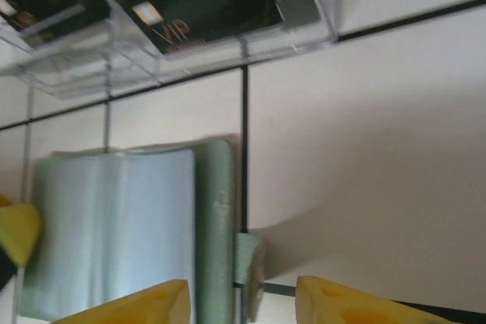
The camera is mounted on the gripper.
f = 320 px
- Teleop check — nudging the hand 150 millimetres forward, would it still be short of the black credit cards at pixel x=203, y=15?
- No.
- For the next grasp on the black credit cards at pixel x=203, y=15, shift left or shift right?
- Left.
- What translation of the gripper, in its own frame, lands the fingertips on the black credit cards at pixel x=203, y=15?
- Left by 16 millimetres / up by 75 millimetres / forward by 87 millimetres.
